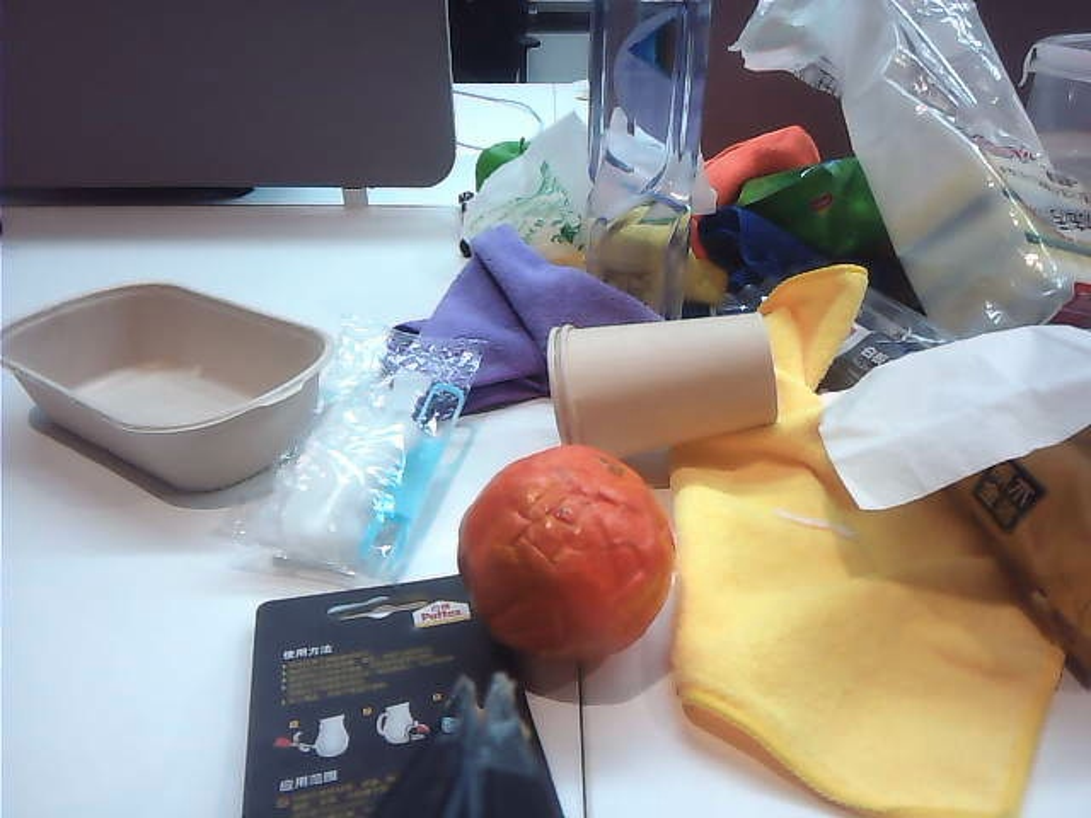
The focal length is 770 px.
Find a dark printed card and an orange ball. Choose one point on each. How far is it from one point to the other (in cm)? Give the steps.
Dark printed card: at (358, 668), depth ~ 27.3 cm
Orange ball: at (566, 544), depth ~ 24.6 cm
Offset across the image ~ 8.7 cm
Depth offset = 27.3 - 24.6 = 2.7 cm
Distance = sqrt(offset across the image**2 + depth offset**2) = sqrt(8.7**2 + 2.7**2) = 9.1 cm
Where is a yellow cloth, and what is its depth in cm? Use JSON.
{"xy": [865, 639], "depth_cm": 28.4}
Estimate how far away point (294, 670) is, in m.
0.273
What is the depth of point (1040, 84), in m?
0.501
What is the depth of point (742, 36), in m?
0.483
